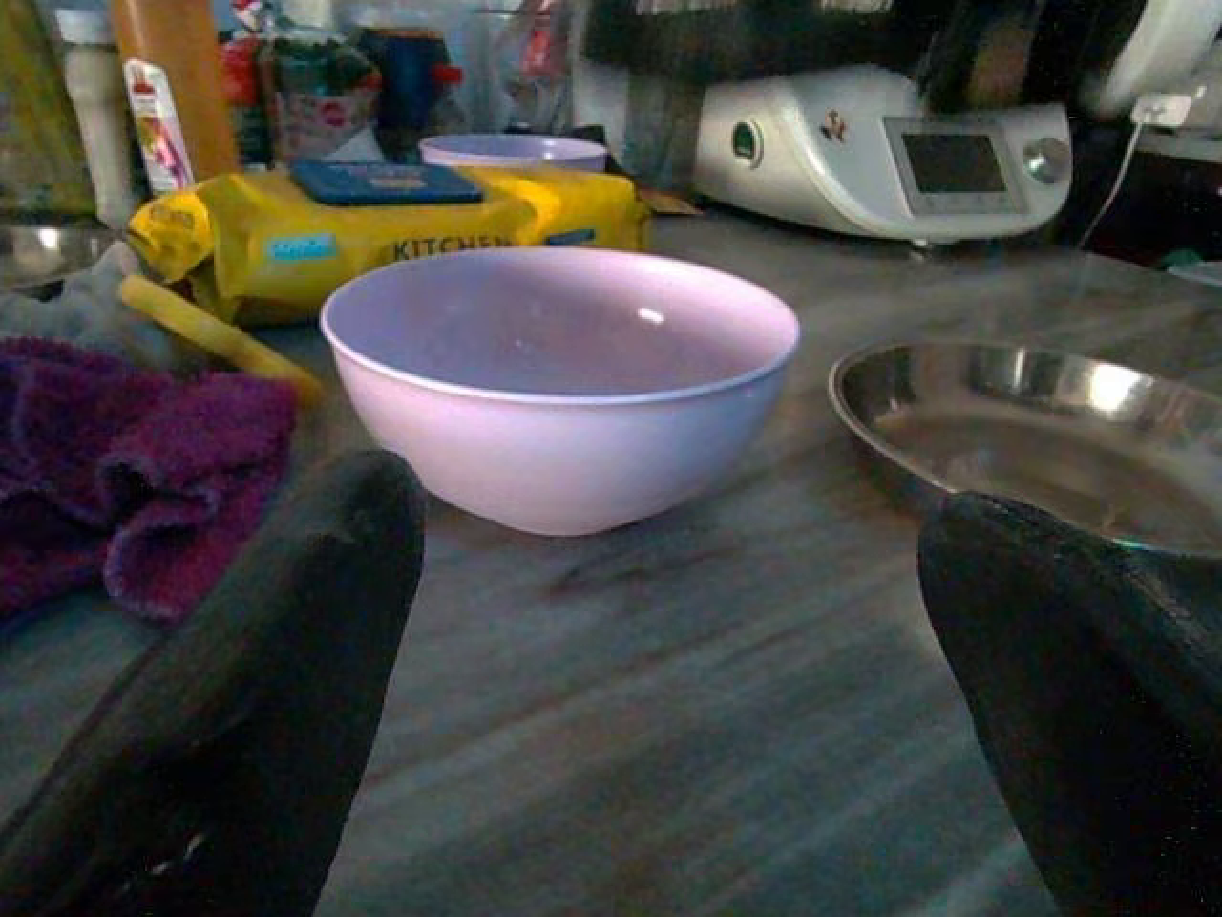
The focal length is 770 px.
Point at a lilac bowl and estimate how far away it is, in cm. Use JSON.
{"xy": [554, 405], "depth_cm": 17.1}
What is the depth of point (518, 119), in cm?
65.7
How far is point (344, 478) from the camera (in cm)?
8.5
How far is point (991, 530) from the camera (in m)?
0.085
